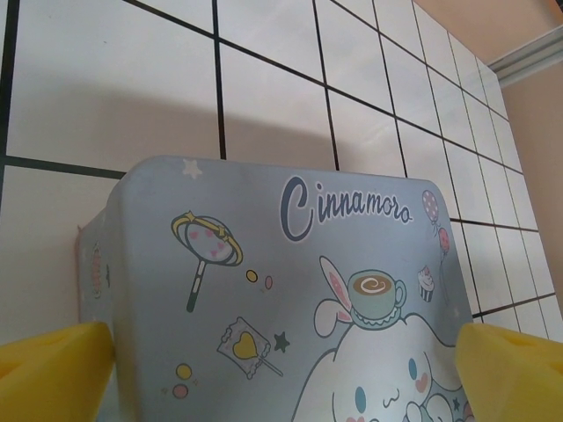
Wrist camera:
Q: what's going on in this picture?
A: a light blue-grey cinnamoroll-style box with cartoon drawings sits on a white tiled surface, with two yellow gripper fingers in the foreground.
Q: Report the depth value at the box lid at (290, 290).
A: 10.7 centimetres
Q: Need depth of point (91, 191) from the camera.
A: 15.0 centimetres
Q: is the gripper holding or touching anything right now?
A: it's around the printed box, but i can't tell if it's touching it
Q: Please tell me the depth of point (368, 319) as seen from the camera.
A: 12.7 centimetres
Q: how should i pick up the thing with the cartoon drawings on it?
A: grip it gently by opposite sides and keep it level
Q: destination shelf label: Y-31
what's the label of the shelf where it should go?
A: Y-31
